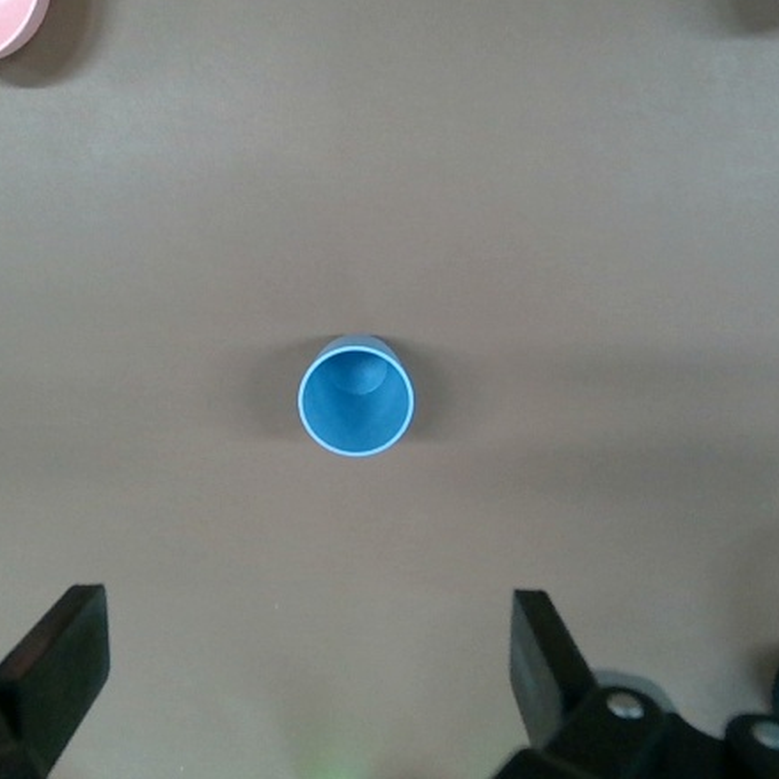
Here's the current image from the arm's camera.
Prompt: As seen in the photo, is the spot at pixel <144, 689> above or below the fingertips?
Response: below

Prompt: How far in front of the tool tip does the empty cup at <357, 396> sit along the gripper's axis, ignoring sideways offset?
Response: 40.9 cm

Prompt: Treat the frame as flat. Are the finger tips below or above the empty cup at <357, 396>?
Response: below

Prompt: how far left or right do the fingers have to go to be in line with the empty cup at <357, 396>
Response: right 1.2 cm

